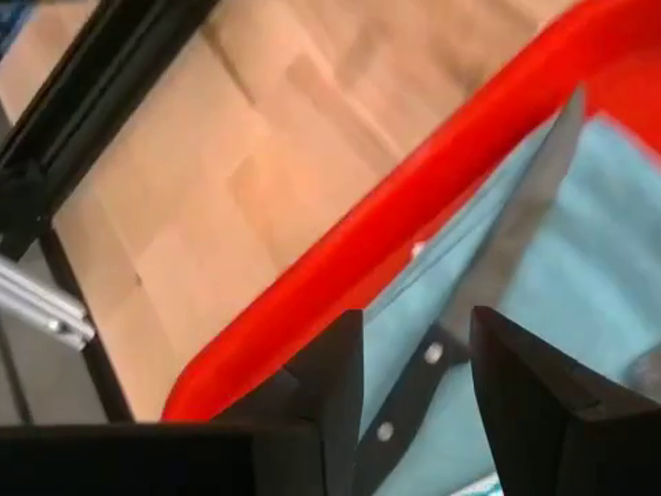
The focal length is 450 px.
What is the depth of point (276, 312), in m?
0.22
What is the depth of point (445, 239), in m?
0.19
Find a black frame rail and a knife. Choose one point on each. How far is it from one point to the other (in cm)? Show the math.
Black frame rail: at (135, 33), depth ≈ 30.0 cm
Knife: at (441, 350), depth ≈ 18.9 cm
Difference in the image plane ≈ 26.7 cm
Depth difference = 30.0 - 18.9 = 11.1 cm
Straight-line distance = √(difference in the image plane² + depth difference²) = √(26.7² + 11.1²) = 28.9 cm
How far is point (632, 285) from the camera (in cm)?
16.3
